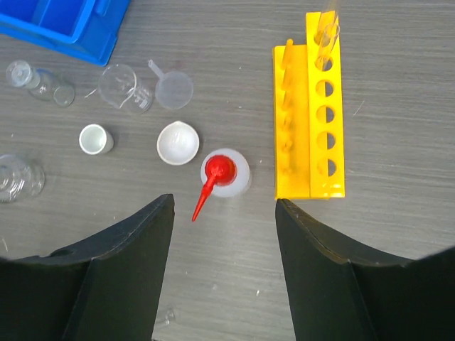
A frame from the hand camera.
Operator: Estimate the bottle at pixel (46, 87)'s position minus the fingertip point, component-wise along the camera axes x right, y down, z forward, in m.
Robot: (-0.274, -0.145, 0.269)
